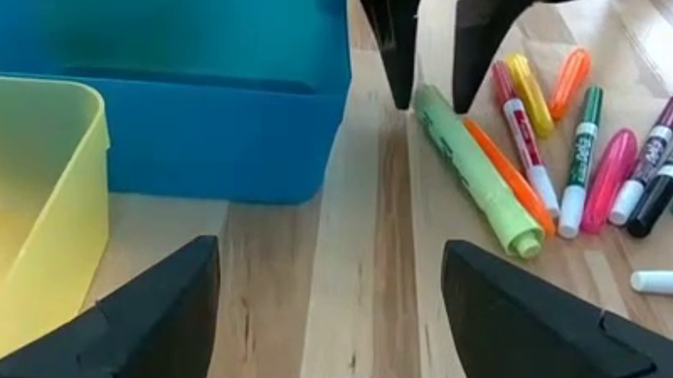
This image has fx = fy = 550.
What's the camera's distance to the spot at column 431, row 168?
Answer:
0.299 metres.
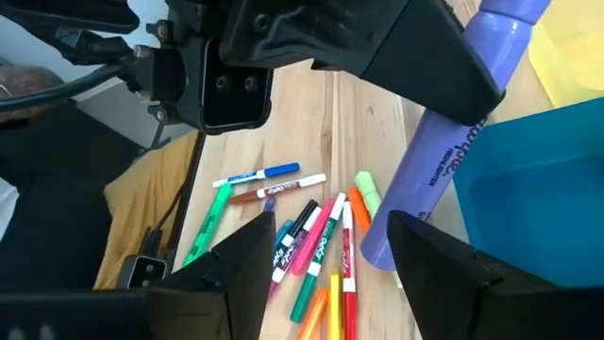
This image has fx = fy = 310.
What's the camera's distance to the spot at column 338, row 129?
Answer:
0.383 metres.
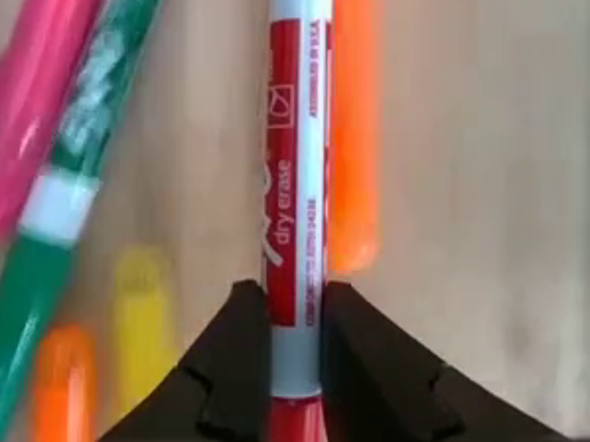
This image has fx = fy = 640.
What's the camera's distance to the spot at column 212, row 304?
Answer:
0.129 metres.
